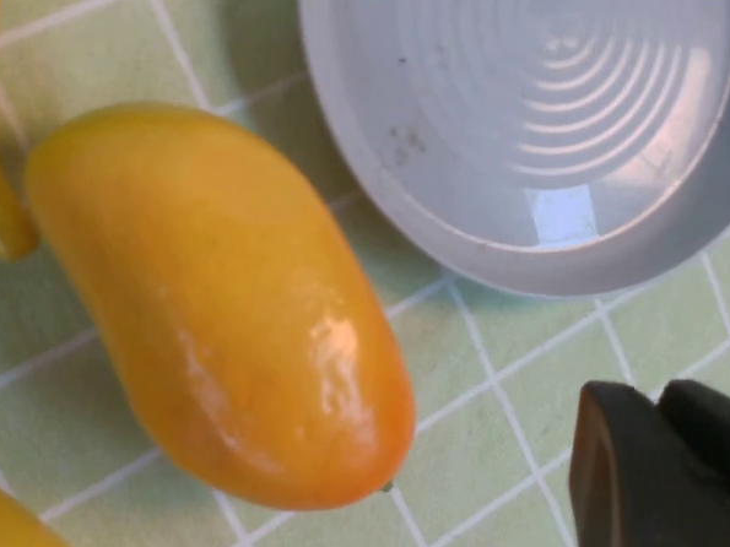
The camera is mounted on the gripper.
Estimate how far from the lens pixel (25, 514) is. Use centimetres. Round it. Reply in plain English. Pixel (25, 514) sits 19 cm from the camera.
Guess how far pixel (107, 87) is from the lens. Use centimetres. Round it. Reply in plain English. The camera is separated from pixel (107, 87) by 21 cm.
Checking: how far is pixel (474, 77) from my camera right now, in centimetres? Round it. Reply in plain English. Pixel (474, 77) sits 24 cm from the camera.
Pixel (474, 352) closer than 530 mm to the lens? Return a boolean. true
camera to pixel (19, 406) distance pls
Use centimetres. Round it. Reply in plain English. The depth of pixel (19, 406) is 20 cm.
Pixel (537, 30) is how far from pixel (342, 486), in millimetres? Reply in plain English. The 3D distance between pixel (342, 486) and pixel (537, 30) comes to 162 mm.
